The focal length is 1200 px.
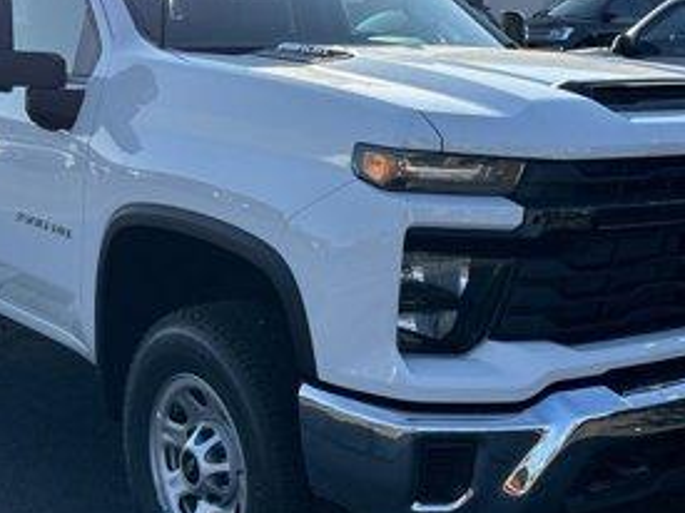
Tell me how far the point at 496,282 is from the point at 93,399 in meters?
3.13

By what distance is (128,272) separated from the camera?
12.3ft

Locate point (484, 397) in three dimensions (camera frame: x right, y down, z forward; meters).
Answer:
(0.32, 0.32, 2.71)

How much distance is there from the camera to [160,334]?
344 centimetres

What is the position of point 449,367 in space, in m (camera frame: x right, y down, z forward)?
(0.25, 0.25, 2.73)

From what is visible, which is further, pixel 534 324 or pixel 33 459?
pixel 33 459

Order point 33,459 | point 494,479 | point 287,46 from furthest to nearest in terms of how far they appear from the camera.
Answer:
point 33,459, point 287,46, point 494,479

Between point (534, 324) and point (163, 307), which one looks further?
point (163, 307)

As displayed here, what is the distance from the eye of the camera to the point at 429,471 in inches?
108

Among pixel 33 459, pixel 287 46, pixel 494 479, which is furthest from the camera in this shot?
pixel 33 459

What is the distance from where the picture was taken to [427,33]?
14.6 feet

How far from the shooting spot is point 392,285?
273 centimetres

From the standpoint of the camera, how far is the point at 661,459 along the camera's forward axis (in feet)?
9.70

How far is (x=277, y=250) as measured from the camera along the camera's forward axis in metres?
2.97

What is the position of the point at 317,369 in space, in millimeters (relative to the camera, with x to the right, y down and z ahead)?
(-59, 271, 2884)

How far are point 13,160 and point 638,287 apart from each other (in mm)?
2311

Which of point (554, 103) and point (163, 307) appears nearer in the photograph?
point (554, 103)

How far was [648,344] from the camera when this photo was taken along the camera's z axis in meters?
2.95

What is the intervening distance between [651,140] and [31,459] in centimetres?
292

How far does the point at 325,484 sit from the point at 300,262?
533mm

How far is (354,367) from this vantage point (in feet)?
9.15

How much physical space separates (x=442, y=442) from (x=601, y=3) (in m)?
16.1

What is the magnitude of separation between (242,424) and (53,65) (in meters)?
1.33
